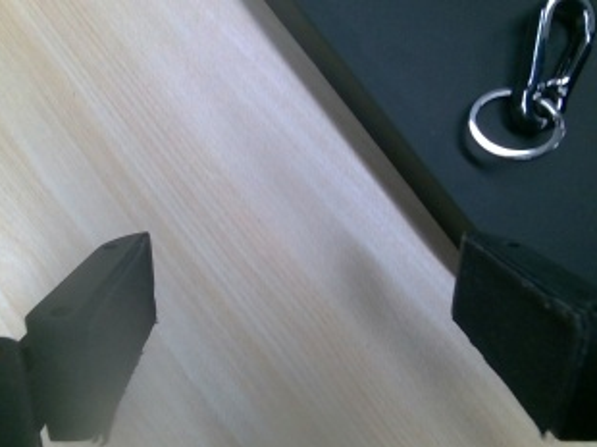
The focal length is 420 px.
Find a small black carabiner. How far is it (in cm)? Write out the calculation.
Position in the image: (580, 35)
Edge pixels: (529, 58), (578, 74)
Size in the image = √((578 − 529)² + (74 − 58)²) = 52 px
Physical size ≈ 1.9 cm
Depth = focal length × physical size ÷ size in the image = 420 × 1.9 ÷ 52 = 15.3 cm
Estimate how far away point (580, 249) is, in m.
0.15
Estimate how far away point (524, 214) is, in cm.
15.0
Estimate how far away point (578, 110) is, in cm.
14.9
